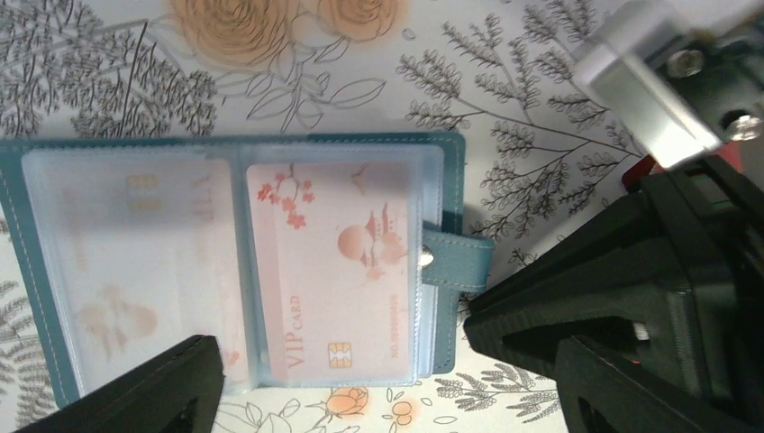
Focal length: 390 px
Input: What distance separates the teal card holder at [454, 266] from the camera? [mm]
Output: It's roughly 148 millimeters from the lens.
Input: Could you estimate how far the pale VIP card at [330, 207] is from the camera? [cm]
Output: Estimated at 14 centimeters.
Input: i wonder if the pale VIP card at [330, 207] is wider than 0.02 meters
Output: yes
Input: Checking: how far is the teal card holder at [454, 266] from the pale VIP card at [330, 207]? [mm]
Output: It's about 52 millimeters.
